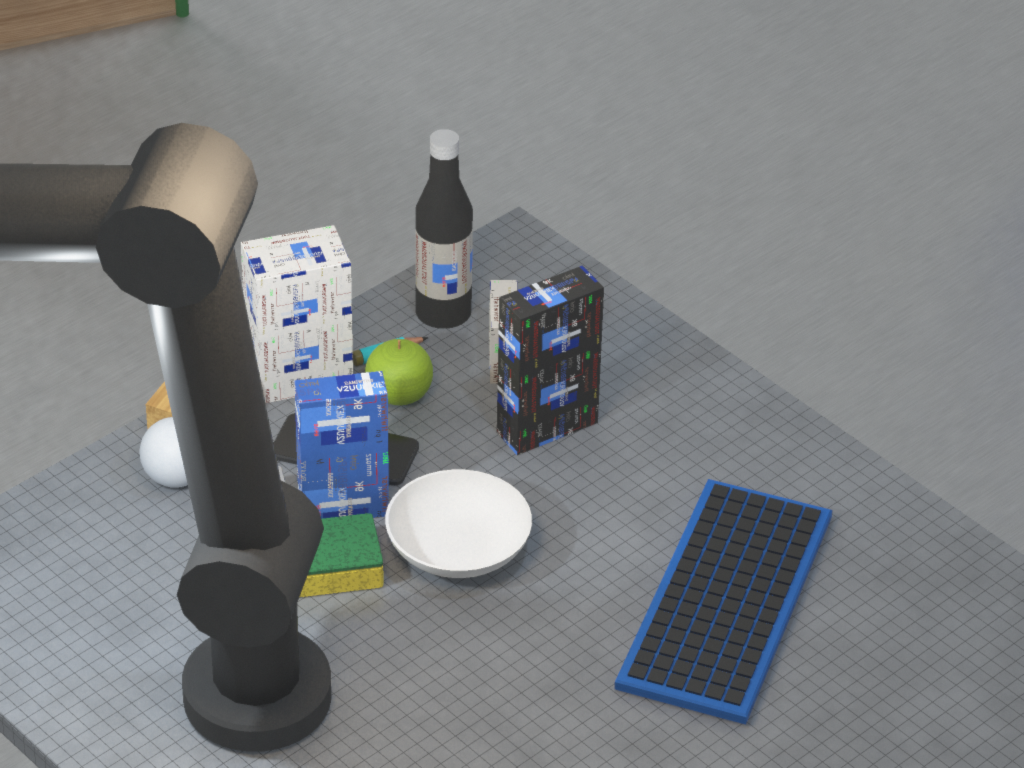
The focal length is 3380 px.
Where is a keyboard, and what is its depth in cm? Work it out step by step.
Position in the image: (724, 601)
Opposite edges: (664, 575), (786, 625)
Size in the image = sqrt((786 - 664)**2 + (625 - 575)**2) = 132 px
Actual size ~ 13.2 cm
Depth = focal length * actual size / size in the image = 3380 * 13.2 / 132 = 338.0 cm
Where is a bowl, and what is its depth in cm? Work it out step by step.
Position in the image: (458, 523)
Opposite edges: (386, 524), (531, 524)
Size in the image = 531 - 386 = 145 px
Actual size ~ 14.3 cm
Depth = focal length * actual size / size in the image = 3380 * 14.3 / 145 = 333.3 cm
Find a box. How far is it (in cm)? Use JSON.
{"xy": [549, 359], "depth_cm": 338.6}
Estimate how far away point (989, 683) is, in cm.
321.9
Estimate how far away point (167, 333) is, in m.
2.85
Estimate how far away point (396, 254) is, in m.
4.93
